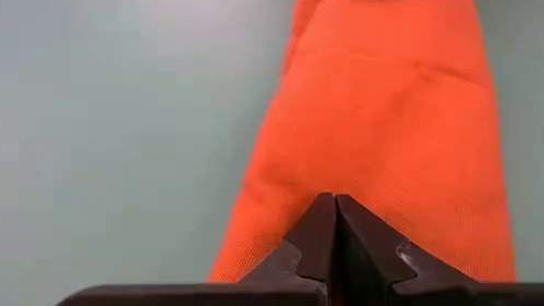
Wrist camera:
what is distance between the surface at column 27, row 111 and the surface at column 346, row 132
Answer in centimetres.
16.2 centimetres
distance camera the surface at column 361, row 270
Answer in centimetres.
7.3 centimetres
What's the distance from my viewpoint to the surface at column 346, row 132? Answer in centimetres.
13.8 centimetres
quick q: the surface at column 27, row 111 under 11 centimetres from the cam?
Nope
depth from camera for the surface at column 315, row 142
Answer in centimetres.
13.5 centimetres
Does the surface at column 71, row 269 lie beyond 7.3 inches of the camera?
Nope
